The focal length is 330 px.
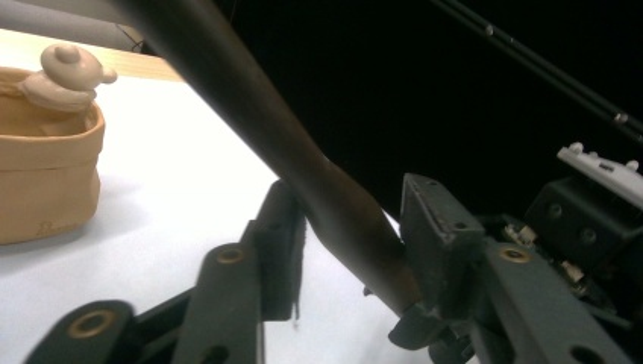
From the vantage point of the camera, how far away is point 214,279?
0.061 m

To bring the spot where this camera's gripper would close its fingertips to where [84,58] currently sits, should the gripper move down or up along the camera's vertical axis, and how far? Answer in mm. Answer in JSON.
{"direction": "up", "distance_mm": 76}

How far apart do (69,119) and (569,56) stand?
38.66 inches

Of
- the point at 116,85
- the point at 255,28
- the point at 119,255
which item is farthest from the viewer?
the point at 255,28

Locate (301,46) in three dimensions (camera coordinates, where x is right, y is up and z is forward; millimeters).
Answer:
(-75, 482, 1162)

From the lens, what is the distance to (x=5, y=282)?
0.171m

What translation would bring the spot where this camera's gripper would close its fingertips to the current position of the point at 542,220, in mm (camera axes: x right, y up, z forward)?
(113, -14, 69)

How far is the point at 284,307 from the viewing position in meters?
0.077

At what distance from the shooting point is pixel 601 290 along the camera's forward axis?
0.573 feet

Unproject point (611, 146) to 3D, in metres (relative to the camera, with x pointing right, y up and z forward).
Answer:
(0.676, 0.084, 0.761)

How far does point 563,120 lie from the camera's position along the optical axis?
809 mm

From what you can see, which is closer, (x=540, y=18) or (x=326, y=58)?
(x=540, y=18)

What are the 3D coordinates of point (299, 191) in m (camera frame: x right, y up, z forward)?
(-0.006, -0.002, 0.080)

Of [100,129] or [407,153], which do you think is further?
[407,153]

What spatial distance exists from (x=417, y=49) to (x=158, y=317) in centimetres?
103.1

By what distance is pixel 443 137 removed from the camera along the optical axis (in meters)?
0.962

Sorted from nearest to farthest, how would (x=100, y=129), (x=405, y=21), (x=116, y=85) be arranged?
(x=100, y=129)
(x=116, y=85)
(x=405, y=21)

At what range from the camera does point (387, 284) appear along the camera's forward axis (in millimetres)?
105

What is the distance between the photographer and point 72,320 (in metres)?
0.053

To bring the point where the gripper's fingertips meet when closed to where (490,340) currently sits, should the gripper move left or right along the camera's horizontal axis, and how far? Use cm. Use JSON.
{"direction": "right", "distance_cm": 2.5}

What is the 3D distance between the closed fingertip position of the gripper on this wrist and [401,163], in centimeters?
96.6

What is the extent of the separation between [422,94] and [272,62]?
0.587 metres

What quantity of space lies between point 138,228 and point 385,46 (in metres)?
0.942

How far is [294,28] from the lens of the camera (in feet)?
3.816

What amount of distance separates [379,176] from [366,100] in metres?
0.252

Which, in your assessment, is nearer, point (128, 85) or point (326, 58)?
point (128, 85)

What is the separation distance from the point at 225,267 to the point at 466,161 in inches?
38.68
